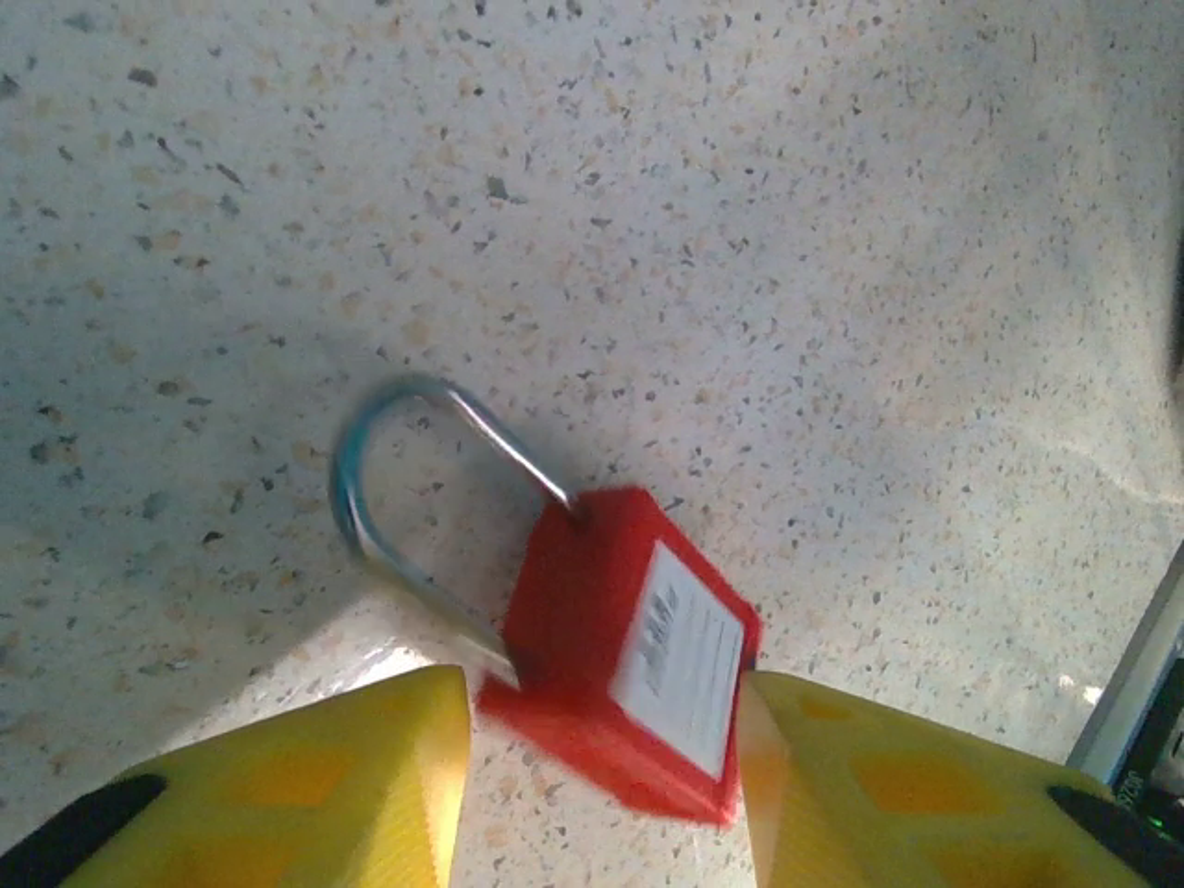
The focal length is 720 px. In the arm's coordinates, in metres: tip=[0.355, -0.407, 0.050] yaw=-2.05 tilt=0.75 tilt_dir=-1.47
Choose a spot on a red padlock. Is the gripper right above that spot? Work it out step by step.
Red padlock: pixel (620, 639)
Spot straight below the gripper: (529, 665)
Offset right in the picture ≈ 0.011 m
Offset up in the picture ≈ 0.003 m
Picture right, in the arm's axes = (cos(yaw), sin(yaw)) = (cos(-2.05), sin(-2.05)) = (-0.461, -0.887)
Picture up, in the arm's axes = (-sin(yaw), cos(yaw)) = (0.887, -0.461)
Move = offset right * picture right + offset up * picture up = 0.011 * (-0.461, -0.887) + 0.003 * (0.887, -0.461) = (-0.002, -0.011) m
New position = tip + move = (0.355, -0.407) + (-0.002, -0.011) = (0.353, -0.418) m
Length of the move = sqrt((-0.002)^2 + (-0.011)^2) = 0.011 m
Lined up (within 0.02 m)? 0.011 < 0.02, so yes
